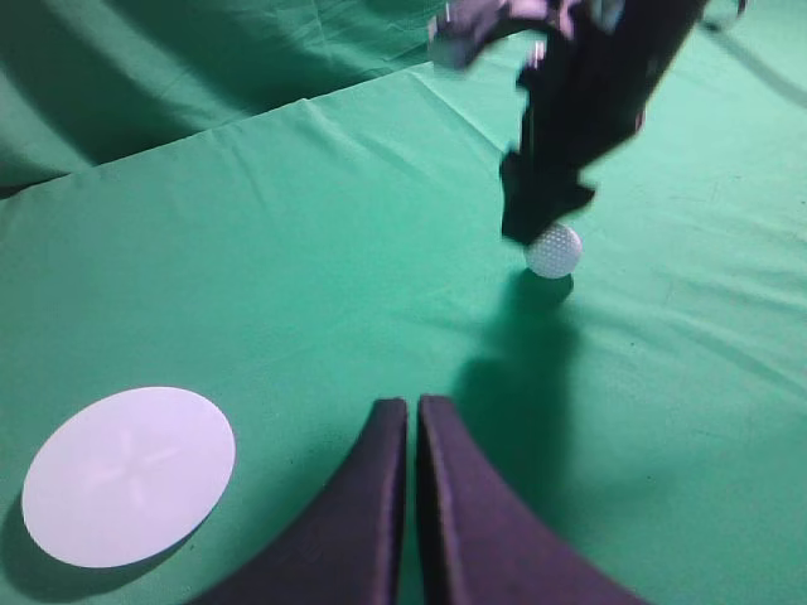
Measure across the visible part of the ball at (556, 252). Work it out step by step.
True span ≈ 4.0 cm
Edge pixels: (535, 272), (577, 234)
Span in pixels = sqrt((577 - 535)^2 + (272 - 234)^2) = 57 px
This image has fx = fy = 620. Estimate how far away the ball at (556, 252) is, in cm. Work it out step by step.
Depth = focal length * true span / span in pixels = 620 * 4.0 / 57 = 43.5 cm
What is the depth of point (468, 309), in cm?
44.8
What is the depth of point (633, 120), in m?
0.32
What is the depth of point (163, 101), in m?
0.68
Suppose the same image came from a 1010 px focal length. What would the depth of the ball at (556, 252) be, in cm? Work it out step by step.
Depth = focal length * true span / span in pixels = 1010 * 4.0 / 57 = 70.9 cm
